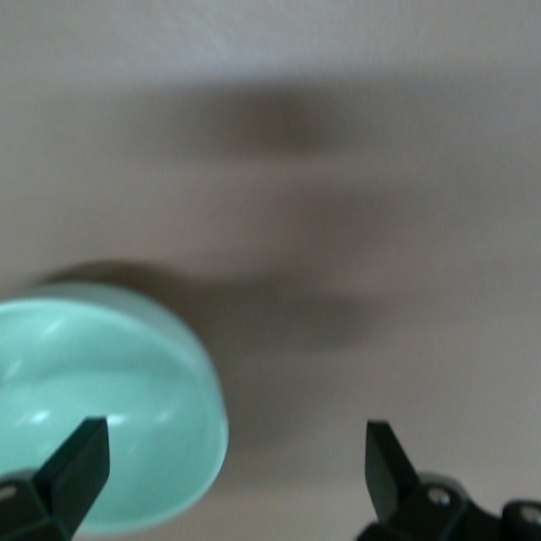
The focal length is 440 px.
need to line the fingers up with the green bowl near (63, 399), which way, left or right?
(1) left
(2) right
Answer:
1
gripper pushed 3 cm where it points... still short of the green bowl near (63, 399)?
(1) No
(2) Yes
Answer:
2
